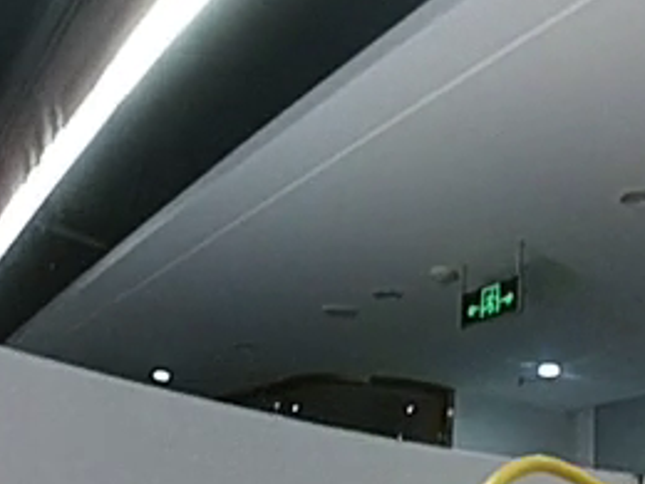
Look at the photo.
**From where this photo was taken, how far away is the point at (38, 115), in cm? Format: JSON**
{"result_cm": 327.5}

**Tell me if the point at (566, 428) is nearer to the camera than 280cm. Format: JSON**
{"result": false}

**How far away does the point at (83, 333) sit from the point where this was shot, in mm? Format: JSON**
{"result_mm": 4788}

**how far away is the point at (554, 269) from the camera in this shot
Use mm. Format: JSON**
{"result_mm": 3116}

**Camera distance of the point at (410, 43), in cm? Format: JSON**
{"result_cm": 200.0}

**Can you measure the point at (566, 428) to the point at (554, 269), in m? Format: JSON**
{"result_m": 2.161}

